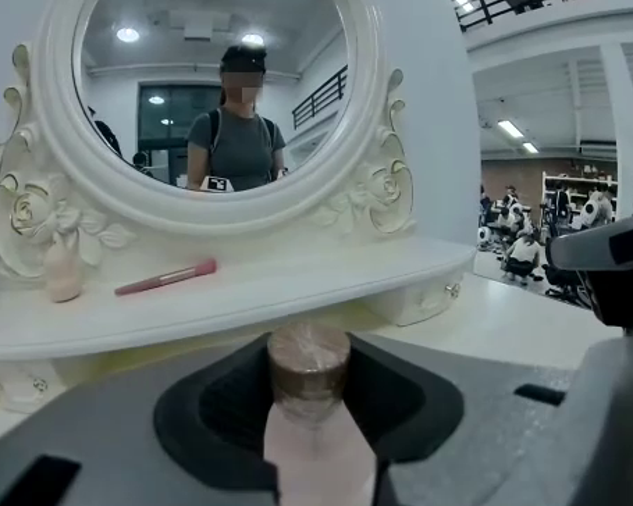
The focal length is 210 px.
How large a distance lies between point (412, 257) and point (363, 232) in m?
0.088

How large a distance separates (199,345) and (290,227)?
191 millimetres

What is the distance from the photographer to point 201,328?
14.3 centimetres

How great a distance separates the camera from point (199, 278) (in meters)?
0.218

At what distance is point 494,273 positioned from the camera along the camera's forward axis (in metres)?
2.731

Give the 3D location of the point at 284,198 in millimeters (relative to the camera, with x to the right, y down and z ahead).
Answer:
(-40, -70, 257)

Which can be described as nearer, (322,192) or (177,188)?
(177,188)

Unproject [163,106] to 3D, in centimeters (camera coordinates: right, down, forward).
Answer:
(-271.1, -258.7, 265.3)

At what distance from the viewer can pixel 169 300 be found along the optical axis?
0.548ft

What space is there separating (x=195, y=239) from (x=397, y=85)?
16.42 inches

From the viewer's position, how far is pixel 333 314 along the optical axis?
0.316 m

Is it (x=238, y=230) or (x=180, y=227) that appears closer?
(x=180, y=227)

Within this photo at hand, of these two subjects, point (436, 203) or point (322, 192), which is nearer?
point (322, 192)

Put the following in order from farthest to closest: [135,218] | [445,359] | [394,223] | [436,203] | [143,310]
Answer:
[436,203]
[394,223]
[445,359]
[135,218]
[143,310]

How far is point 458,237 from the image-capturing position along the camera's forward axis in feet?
1.858

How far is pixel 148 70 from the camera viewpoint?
7.379 feet

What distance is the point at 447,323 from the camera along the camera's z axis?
28.1 centimetres

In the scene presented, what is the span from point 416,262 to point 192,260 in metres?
0.289

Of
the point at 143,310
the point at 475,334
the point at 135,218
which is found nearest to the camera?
the point at 143,310

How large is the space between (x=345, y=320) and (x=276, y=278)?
133 mm

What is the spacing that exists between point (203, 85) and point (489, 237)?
683.8 cm

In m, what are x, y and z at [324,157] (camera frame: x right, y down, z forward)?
(0.013, -0.131, 0.272)

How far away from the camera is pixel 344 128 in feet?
0.907
